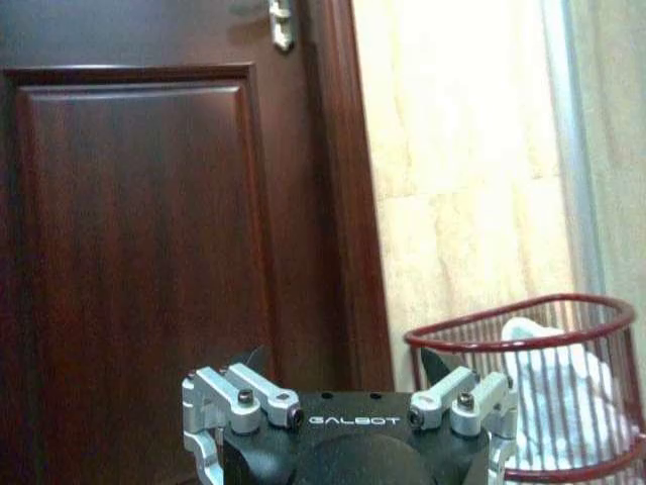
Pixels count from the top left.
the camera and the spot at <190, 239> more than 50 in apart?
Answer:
no
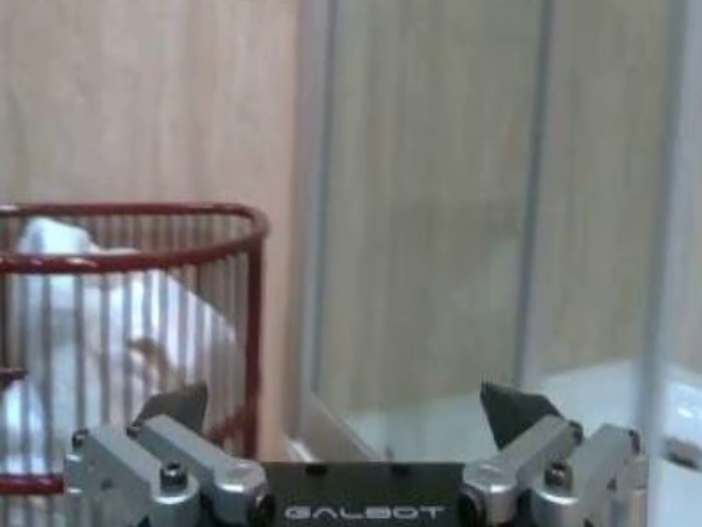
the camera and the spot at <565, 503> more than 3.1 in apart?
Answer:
yes
